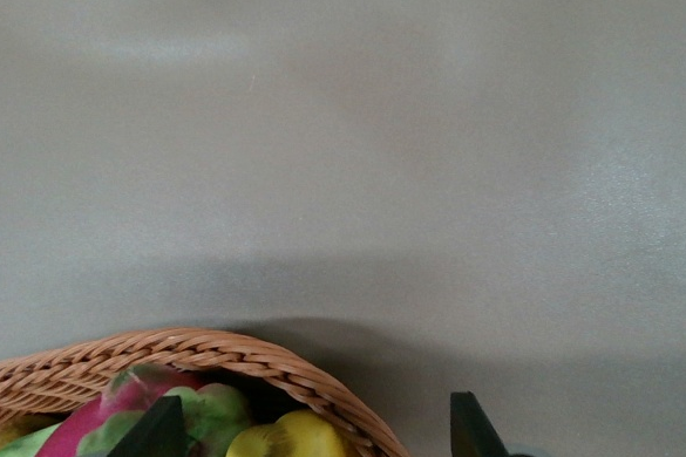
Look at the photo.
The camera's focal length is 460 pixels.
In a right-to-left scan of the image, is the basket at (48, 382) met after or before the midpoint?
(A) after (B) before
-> A
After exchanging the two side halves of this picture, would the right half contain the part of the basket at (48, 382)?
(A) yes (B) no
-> A
